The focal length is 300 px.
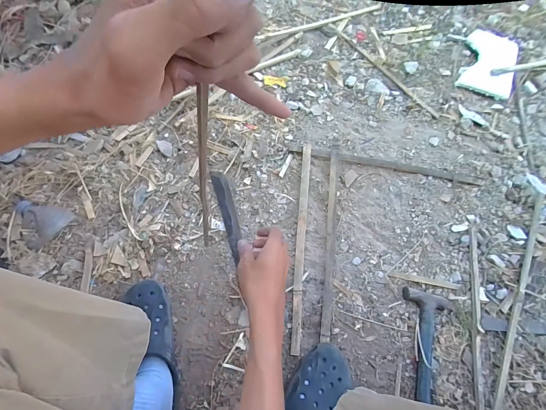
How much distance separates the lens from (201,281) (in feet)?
2.15

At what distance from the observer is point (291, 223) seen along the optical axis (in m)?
0.72

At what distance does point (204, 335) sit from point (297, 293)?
0.688ft

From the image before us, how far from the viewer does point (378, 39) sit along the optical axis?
0.97 metres

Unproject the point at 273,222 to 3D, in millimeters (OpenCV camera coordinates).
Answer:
(1, 41, 718)

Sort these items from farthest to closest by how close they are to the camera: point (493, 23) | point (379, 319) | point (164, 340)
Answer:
1. point (493, 23)
2. point (379, 319)
3. point (164, 340)

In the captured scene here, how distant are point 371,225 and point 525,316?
36.9 centimetres

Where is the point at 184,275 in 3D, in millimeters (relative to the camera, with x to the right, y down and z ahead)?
(-194, 154, 655)

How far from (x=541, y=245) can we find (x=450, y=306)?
0.28m

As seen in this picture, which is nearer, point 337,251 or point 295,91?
point 337,251

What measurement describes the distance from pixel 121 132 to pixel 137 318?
528 mm

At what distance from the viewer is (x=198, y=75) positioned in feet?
0.62

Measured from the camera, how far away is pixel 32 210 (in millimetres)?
657

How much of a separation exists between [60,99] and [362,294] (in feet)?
2.09

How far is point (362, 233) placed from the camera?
718 mm

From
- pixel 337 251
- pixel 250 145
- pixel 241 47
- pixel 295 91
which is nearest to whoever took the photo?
pixel 241 47

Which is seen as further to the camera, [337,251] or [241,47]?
[337,251]

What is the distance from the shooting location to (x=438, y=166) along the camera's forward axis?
0.79 m

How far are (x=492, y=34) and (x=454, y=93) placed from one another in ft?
0.87

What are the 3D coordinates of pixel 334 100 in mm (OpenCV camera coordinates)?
(182, -309, 886)

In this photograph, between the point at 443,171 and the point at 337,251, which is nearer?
the point at 337,251

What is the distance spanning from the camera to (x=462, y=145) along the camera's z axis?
0.82 metres

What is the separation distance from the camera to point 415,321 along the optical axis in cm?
63.4
